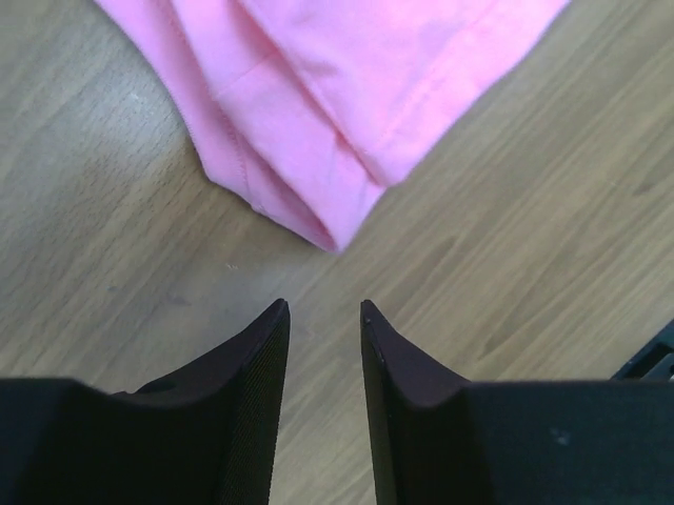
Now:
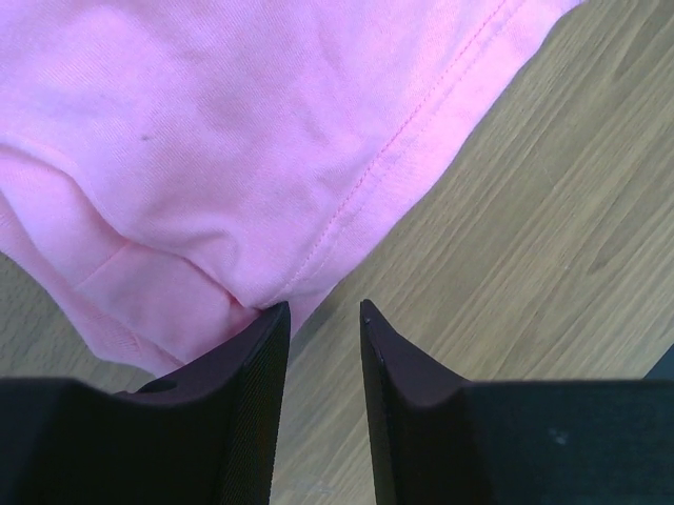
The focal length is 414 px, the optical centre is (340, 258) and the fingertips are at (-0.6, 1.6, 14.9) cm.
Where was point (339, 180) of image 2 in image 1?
[435, 41]
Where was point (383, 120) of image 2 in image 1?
out of view
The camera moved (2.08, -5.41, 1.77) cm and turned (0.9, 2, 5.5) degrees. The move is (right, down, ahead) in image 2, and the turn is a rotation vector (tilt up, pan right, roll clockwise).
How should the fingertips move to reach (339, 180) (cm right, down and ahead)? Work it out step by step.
Same point in image 1: (435, 41)
Lens distortion: small
Corrected for the turn = (435, 41) rotated by (-0.9, -2, -5.5) degrees = (399, 43)
Parallax in y = 43 - 180 = -137 px
Pixels from centre = 43 - 258 = -215 px
Depth = (focal length × move down - pixels from centre × move ahead) / parallax = (414 × (-5.41) - (-215) × 1.77) / (-137) = (-2239.74 - (-380.55)) / (-137) = -1859.19 / (-137) = 13.6 cm
Right of the camera = (x - centre x) × depth / focal length = (339 - 340) × 13.6 / 414 = 0.0 cm
Down from the camera = (y - centre y) × depth / focal length = (180 - 258) × 13.6 / 414 = -2.6 cm
From the fingertips = (right, down, depth) - fingertips = (0.0, -2.6, 13.6) - (-0.6, 1.6, 14.9) = (0.6, -4.2, -1.3) cm
Between the fingers? no
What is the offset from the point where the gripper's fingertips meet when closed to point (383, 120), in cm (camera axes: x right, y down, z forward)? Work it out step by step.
Same point in image 1: out of view, so can't triangulate
Depth by eye ≈ 13.2 cm
Right of the camera = (x - centre x) × depth / focal length = (383 - 340) × 13.2 / 414 = 1.4 cm
Down from the camera = (y - centre y) × depth / focal length = (120 - 258) × 13.2 / 414 = -4.4 cm
From the fingertips = (right, down, depth) - fingertips = (1.4, -4.4, 13.2) - (-0.6, 1.6, 14.9) = (2.0, -6.0, -1.7) cm
Between the fingers? no
